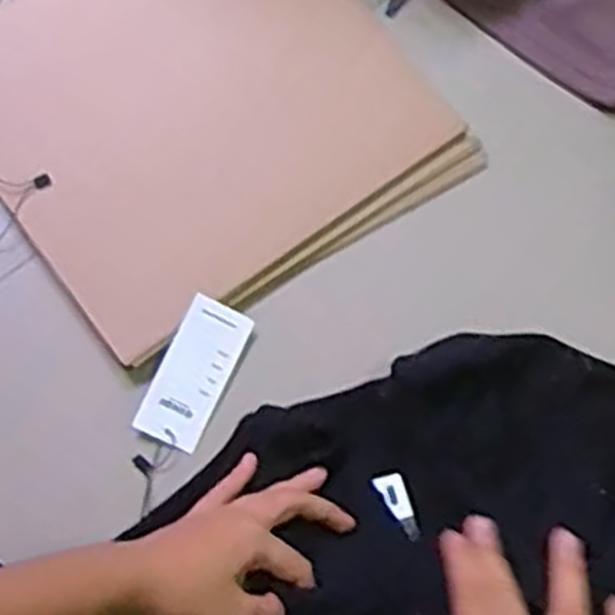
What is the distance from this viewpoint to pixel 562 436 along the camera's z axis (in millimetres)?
558

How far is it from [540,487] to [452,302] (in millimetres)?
121

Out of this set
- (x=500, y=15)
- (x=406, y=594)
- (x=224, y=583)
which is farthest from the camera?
(x=500, y=15)

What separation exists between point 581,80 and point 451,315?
0.190 meters

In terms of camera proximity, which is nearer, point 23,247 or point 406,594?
point 406,594

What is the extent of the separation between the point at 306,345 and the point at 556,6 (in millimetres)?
289

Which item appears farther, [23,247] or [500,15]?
[500,15]

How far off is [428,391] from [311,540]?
0.110 meters

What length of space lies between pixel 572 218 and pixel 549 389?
0.119m

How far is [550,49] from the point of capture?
2.117ft

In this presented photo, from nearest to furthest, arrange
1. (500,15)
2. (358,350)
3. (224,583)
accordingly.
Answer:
(224,583), (358,350), (500,15)

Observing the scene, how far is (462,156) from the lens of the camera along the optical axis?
0.615 m

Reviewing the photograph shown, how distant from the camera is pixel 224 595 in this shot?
1.488ft

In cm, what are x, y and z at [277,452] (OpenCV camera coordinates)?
(-1.7, 8.4, 54.0)

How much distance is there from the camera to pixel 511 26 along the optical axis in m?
0.649

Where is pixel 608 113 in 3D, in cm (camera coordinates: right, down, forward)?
(19.7, -12.7, 63.8)

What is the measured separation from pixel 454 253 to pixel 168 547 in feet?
0.864

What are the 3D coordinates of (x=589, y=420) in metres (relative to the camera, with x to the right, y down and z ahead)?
(0.164, 0.066, 0.558)

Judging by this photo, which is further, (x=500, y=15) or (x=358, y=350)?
(x=500, y=15)

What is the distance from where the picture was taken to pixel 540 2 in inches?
25.50

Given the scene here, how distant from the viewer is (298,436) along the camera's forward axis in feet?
1.782

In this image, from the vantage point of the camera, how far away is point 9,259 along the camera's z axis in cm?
57.4

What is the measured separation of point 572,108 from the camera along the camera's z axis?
63.7 centimetres
